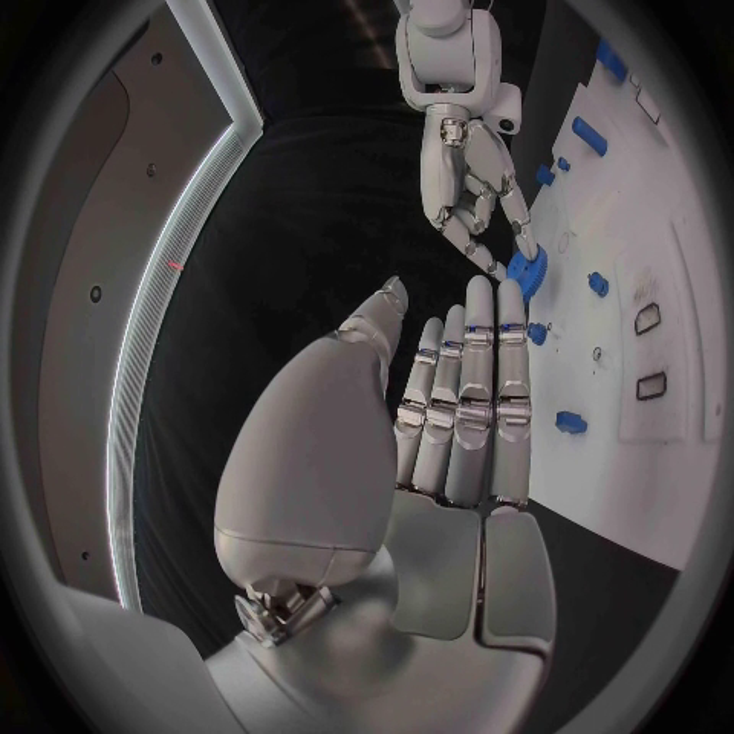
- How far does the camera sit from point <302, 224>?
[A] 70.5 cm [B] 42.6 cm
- A
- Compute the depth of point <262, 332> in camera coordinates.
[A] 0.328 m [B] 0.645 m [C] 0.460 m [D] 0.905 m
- B
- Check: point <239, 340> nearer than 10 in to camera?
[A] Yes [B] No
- B
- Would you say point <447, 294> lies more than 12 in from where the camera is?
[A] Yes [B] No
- A
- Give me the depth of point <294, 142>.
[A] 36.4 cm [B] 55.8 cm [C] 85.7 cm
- C
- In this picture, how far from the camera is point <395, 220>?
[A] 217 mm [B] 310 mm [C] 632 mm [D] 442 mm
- C
